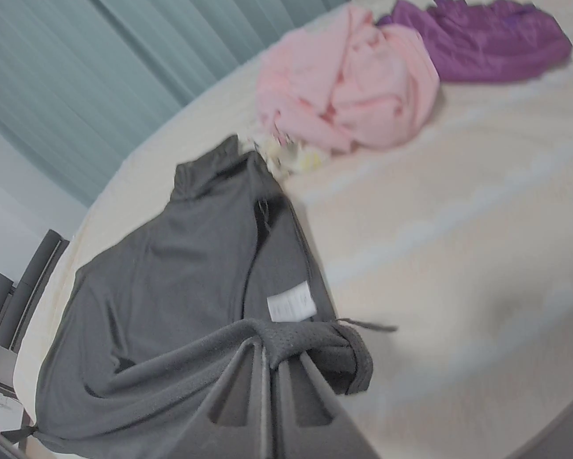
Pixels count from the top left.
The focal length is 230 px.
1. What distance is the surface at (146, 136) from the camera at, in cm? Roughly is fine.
Roughly 151 centimeters.
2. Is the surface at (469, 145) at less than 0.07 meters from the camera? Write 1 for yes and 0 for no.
0
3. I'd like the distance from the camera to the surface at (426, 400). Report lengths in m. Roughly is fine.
0.09 meters or so.
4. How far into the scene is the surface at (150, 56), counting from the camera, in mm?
Estimated at 1070 millimeters.
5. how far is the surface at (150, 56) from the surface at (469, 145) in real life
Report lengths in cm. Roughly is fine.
About 171 centimeters, straight-line.
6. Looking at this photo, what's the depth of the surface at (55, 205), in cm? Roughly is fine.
Around 162 centimeters.
